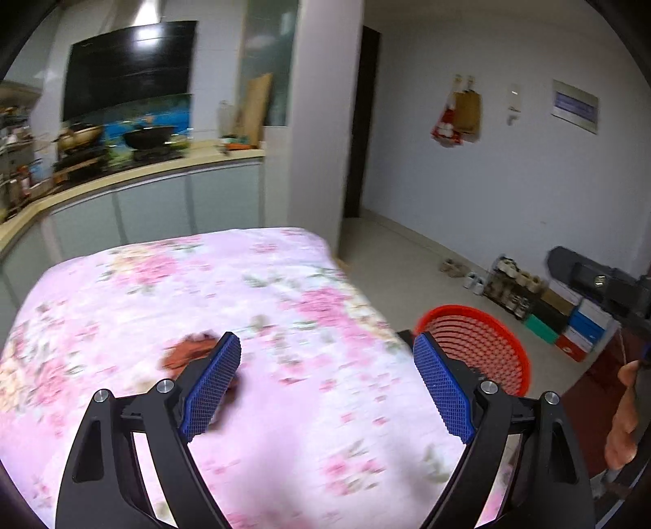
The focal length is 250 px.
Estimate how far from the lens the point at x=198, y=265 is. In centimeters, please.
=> 38.8
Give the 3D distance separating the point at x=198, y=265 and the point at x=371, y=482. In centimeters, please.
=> 39.3
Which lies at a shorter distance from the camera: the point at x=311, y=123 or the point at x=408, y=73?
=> point at x=311, y=123
